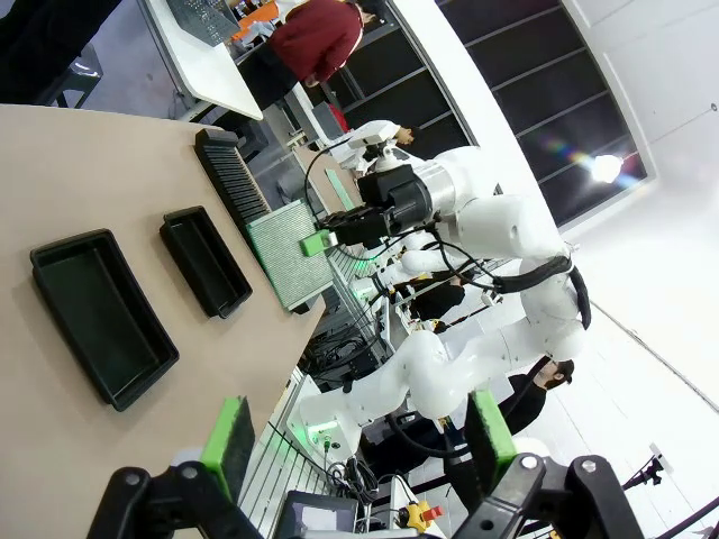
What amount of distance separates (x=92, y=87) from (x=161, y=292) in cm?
131.7

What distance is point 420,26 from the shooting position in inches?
164.81

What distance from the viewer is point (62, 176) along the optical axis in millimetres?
422

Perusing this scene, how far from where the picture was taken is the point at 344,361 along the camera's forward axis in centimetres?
230.3

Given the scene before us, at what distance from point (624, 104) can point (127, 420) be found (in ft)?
18.245

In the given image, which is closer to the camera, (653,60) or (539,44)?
(653,60)

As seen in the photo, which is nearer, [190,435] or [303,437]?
[190,435]

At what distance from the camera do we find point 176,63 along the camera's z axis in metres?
0.961

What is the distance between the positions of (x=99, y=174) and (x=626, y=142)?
566.8cm

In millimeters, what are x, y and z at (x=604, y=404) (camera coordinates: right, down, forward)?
(1875, 989, 2598)

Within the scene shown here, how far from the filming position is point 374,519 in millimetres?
1063

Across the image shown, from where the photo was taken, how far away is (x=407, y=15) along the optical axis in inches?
163.65

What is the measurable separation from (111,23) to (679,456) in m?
5.069

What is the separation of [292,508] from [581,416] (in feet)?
8.985

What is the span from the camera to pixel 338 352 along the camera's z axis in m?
2.419

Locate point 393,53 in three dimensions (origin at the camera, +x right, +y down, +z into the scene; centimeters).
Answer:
(41.4, -268.0, 438.7)

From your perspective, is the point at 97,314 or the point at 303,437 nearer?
the point at 97,314

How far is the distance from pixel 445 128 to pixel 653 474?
14.961 feet

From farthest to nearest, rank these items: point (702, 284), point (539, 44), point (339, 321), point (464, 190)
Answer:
point (539, 44) > point (702, 284) > point (339, 321) > point (464, 190)

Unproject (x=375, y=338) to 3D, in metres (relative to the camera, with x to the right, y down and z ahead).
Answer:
(0.083, 0.321, 2.046)

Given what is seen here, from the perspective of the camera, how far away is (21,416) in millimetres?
254

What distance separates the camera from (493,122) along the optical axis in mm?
4444

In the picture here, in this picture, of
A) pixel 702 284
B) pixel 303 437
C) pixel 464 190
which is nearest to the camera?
pixel 464 190
